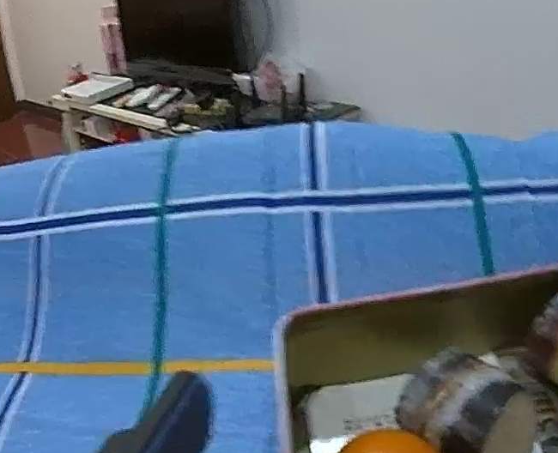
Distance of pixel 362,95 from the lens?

Measured from the camera, pixel 362,95 is 59.7 inches away.

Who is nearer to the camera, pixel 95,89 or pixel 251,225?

In the comparison between pixel 95,89 and pixel 251,225, the closer to the camera is pixel 251,225.

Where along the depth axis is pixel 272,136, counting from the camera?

The range from the camera to pixel 272,136 is 11.1 inches.

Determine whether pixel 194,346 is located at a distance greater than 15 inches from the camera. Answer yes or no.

no

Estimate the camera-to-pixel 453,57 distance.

The depth of pixel 453,57 is 49.1 inches.

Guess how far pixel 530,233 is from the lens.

The camera is separated from pixel 530,233 by 8.9 inches.

